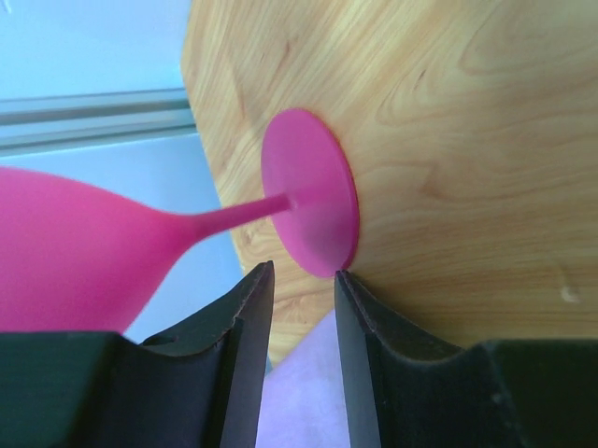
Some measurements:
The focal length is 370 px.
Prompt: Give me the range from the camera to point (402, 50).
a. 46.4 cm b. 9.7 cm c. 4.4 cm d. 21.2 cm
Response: b

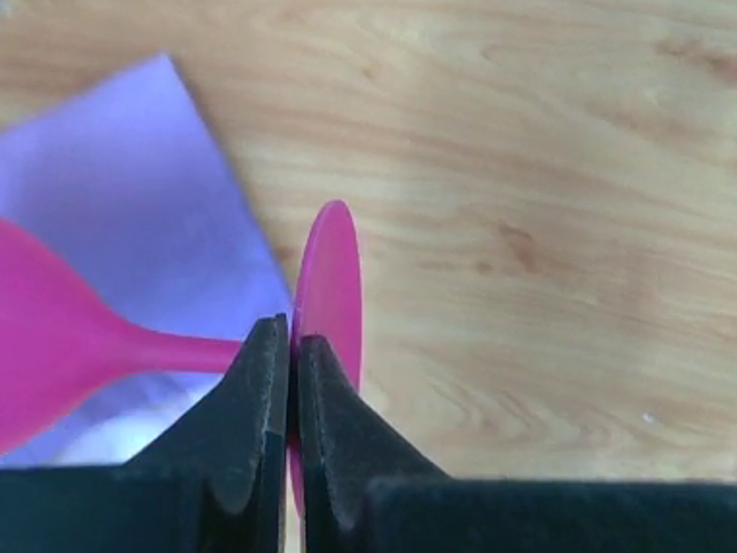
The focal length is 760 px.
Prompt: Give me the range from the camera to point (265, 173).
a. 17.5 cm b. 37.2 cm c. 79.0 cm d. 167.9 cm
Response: b

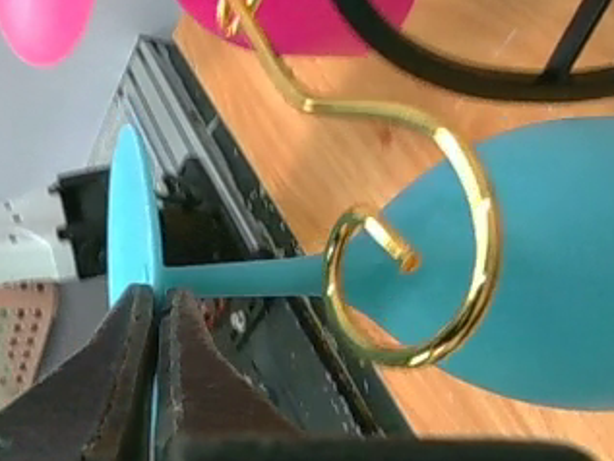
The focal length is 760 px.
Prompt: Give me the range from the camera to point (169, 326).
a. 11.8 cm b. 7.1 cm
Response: a

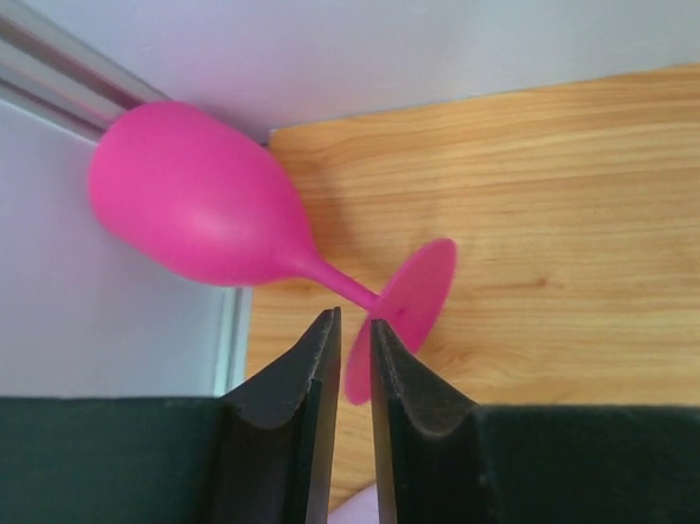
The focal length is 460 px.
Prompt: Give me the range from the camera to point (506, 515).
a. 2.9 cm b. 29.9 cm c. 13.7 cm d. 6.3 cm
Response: a

